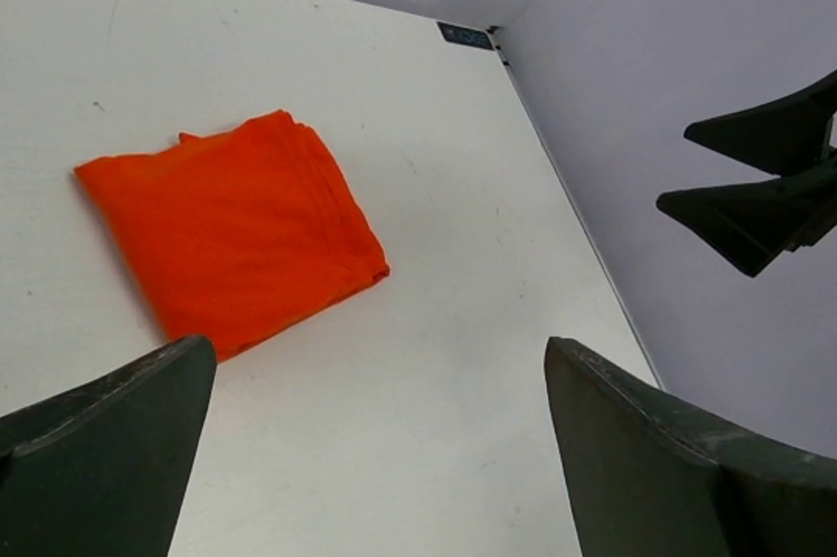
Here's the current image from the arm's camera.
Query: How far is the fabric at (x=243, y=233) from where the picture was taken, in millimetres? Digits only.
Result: 467
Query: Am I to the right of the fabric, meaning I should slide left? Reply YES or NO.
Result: YES
